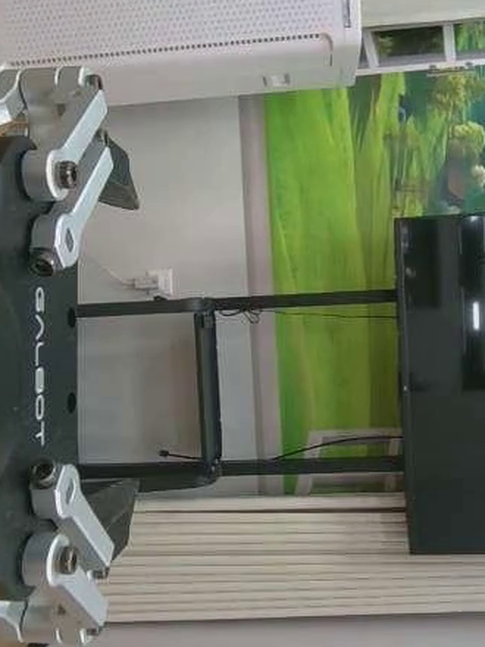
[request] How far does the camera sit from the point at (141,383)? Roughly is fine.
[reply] Approximately 6ft
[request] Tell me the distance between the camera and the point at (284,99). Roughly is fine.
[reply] Approximately 6ft
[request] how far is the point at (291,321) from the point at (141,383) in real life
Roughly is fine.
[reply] Approximately 2ft
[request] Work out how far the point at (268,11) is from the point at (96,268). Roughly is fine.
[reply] Approximately 3ft
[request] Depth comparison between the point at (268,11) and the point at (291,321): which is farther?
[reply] The point at (291,321)
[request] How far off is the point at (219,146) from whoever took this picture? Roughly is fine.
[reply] Approximately 6ft
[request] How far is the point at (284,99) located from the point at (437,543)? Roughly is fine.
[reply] Approximately 5ft
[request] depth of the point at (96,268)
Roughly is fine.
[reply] Approximately 7ft
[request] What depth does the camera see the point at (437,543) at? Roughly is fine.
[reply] Approximately 5ft
